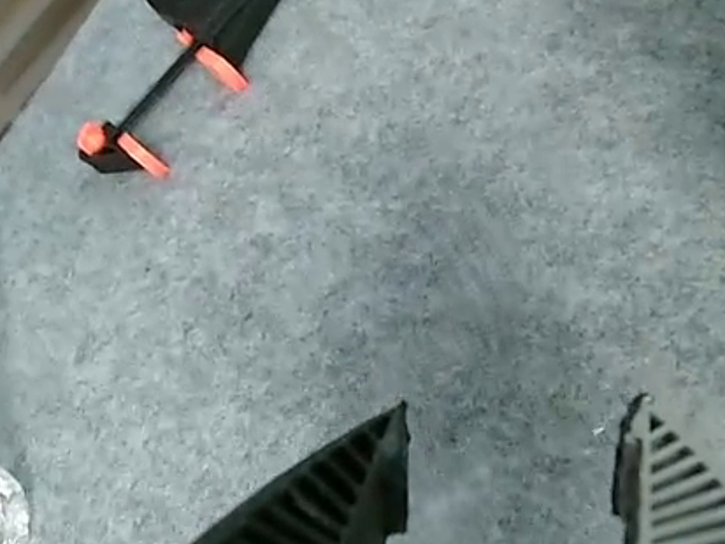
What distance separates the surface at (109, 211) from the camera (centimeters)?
33.8 centimeters or so.

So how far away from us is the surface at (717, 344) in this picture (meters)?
0.192 meters.

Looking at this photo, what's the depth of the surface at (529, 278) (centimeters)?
22.8 centimeters, roughly.

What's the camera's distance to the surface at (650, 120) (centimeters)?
I'd estimate 23.2 centimeters.

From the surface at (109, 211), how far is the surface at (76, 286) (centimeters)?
About 3.4 centimeters, straight-line.

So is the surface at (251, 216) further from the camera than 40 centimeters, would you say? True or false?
False

